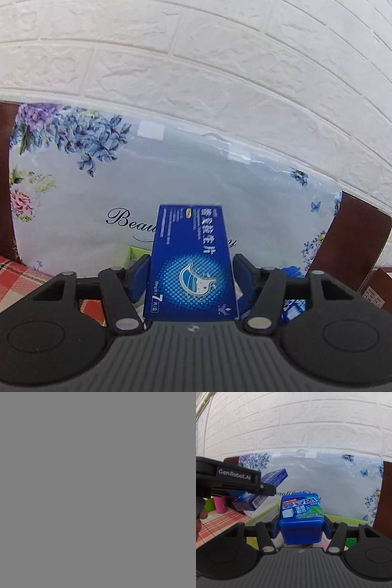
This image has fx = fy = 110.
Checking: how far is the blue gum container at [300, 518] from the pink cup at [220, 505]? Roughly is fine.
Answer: 0.51 m or so.
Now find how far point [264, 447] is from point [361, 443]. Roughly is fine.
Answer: Approximately 0.31 m.
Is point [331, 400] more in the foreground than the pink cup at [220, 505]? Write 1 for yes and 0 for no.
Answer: 1
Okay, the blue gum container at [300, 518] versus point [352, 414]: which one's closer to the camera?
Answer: The blue gum container at [300, 518] is closer to the camera.
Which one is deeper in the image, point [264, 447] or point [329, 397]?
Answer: I think point [264, 447].
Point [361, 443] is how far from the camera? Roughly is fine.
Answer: Maybe 0.23 m.
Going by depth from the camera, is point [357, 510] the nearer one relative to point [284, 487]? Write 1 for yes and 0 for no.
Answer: 1
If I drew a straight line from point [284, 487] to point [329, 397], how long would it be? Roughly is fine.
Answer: It's about 0.31 m.
